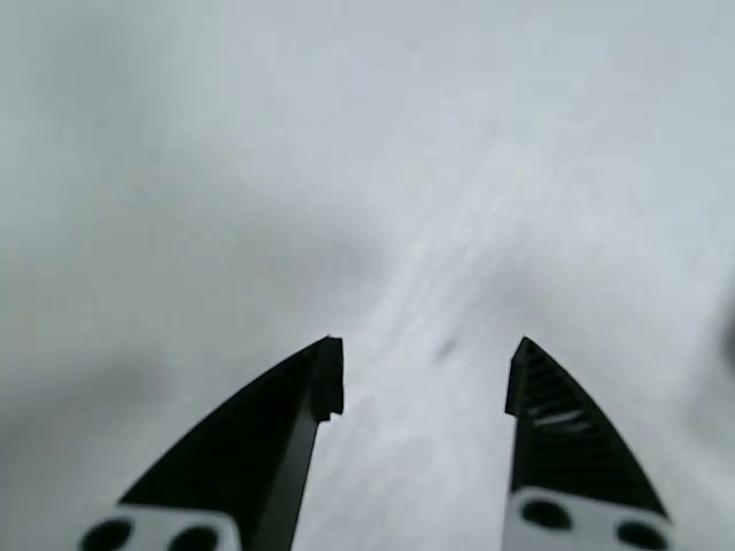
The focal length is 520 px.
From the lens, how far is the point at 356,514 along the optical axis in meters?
0.16

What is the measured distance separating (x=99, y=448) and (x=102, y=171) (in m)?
0.09

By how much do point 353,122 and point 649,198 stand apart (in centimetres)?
13.3

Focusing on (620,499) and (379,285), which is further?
(379,285)

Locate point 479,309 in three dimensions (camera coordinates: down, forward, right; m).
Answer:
(0.013, 0.192, 0.041)

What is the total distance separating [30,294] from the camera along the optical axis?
162 millimetres

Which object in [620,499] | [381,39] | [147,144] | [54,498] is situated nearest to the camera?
[620,499]

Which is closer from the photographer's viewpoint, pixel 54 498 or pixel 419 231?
pixel 54 498

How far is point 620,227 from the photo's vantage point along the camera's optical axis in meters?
0.22

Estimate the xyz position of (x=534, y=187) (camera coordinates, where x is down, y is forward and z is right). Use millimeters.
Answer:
(-36, 215, 69)

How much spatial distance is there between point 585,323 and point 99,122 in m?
0.19

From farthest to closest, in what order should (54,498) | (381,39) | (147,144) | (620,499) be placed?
(381,39)
(147,144)
(54,498)
(620,499)

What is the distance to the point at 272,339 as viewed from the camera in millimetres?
173

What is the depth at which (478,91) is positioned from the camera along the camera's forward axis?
22.6 cm

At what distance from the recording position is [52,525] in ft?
0.47

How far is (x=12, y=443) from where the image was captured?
148 mm

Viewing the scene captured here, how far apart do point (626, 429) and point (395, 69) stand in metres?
0.17

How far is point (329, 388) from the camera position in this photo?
0.12 m

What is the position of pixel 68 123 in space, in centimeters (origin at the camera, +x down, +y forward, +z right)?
(-5.3, 18.3, -10.6)

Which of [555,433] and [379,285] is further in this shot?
[379,285]

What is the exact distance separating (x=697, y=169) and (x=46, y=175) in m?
0.27

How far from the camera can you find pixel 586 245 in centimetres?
21.1

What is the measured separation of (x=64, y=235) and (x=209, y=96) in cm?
7.3
